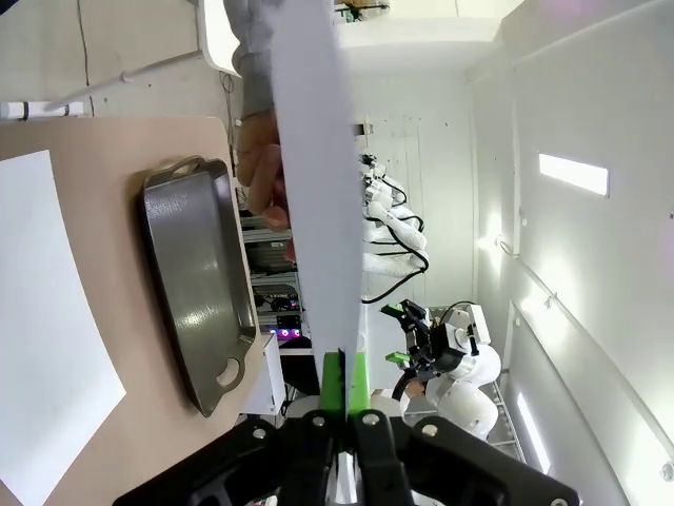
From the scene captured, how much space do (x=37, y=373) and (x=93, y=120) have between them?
0.949 feet

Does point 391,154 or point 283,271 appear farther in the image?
point 391,154

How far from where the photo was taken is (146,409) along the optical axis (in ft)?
1.44

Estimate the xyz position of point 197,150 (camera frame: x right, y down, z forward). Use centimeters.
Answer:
(-24.9, -18.5, 64.5)

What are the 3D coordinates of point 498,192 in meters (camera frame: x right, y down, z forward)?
(2.022, -0.730, 4.342)

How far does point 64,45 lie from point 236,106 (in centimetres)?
208.5

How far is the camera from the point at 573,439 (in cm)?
234.8

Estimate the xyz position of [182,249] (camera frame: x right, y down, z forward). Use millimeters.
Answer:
(-241, -4, 571)

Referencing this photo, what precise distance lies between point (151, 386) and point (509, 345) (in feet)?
14.79

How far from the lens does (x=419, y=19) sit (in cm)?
321.2

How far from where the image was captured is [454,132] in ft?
16.78

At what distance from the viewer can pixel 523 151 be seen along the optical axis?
340.8cm

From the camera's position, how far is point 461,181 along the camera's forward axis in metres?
5.34

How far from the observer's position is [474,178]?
5307 millimetres

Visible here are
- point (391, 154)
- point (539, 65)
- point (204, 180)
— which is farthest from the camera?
point (391, 154)

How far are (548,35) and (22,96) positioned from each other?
3.28 m

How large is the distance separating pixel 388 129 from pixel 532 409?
403.5 centimetres

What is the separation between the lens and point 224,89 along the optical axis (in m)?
2.92

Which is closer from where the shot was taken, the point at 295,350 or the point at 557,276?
the point at 295,350

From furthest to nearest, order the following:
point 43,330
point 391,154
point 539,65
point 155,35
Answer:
point 391,154 > point 539,65 > point 155,35 > point 43,330

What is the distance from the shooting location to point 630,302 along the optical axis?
1784 mm

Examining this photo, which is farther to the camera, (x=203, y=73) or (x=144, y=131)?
(x=203, y=73)

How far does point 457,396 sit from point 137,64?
2124 millimetres
